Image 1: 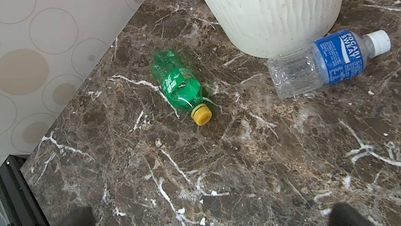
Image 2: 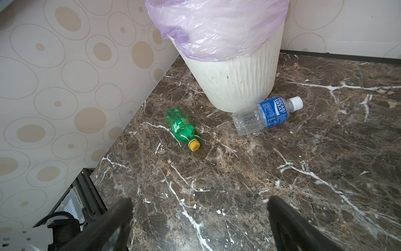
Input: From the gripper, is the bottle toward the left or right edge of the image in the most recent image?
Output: right
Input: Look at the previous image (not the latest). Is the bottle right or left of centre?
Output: right
